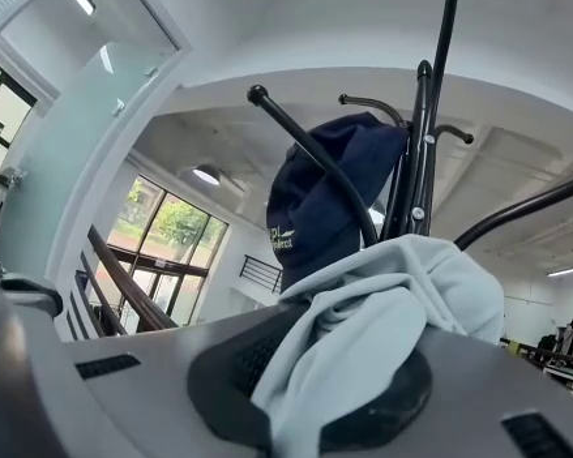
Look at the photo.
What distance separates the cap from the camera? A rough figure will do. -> 18 cm
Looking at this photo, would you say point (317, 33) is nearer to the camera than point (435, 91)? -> nope
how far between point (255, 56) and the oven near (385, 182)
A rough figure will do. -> I don't see an oven.
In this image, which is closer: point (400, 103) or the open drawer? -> I'd need a view that shows the open drawer, and this one doesn't.
